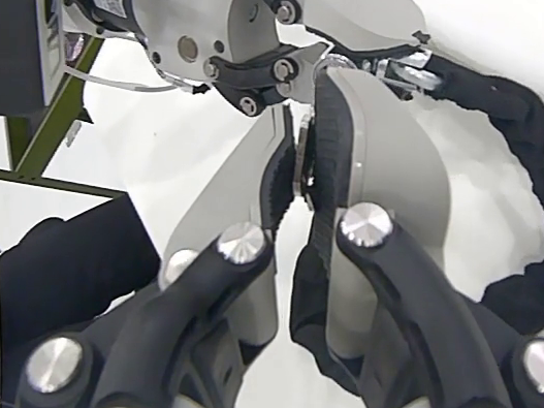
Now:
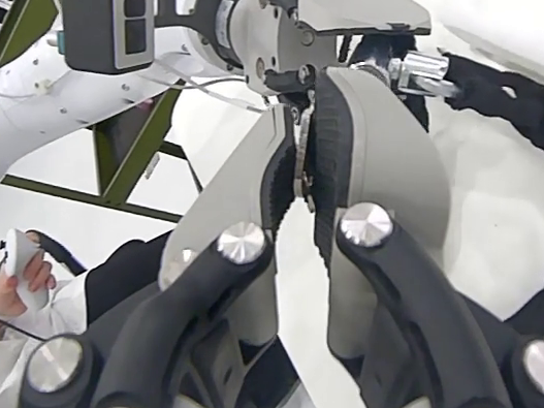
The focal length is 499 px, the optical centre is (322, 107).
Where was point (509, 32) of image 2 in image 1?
[445, 21]
